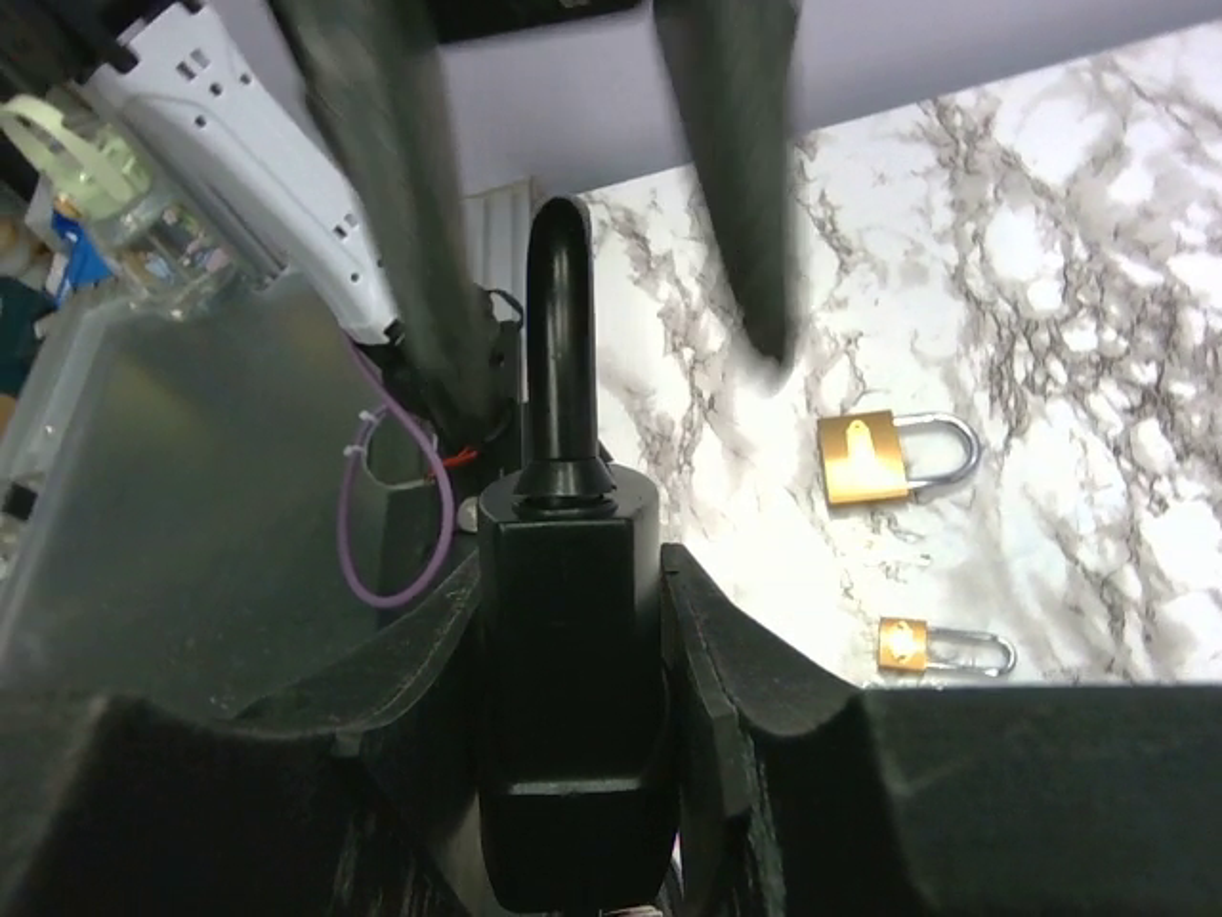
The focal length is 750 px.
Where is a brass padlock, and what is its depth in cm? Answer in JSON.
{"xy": [860, 444], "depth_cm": 49.8}
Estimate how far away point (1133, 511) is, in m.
0.446
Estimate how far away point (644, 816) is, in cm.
9.2
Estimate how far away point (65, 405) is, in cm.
77.7
